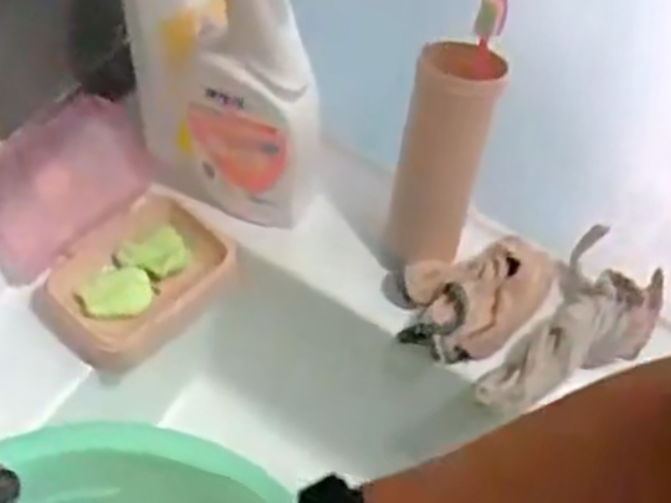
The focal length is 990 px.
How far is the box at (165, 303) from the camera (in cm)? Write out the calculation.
Opposite edges: (67, 346), (206, 221)
Physical size ≈ 13.4 cm
Size in the image = √((206 − 67)² + (346 − 221)²) = 187 px
Distance from the camera = focal length × physical size ÷ size in the image = 990 × 13.4 ÷ 187 = 70.9 cm
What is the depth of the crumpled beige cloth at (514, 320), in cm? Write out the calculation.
Opposite edges: (409, 348), (659, 269)
Physical size ≈ 18.3 cm
Size in the image = √((659 − 409)² + (348 − 269)²) = 262 px
Distance from the camera = focal length × physical size ÷ size in the image = 990 × 18.3 ÷ 262 = 69.1 cm
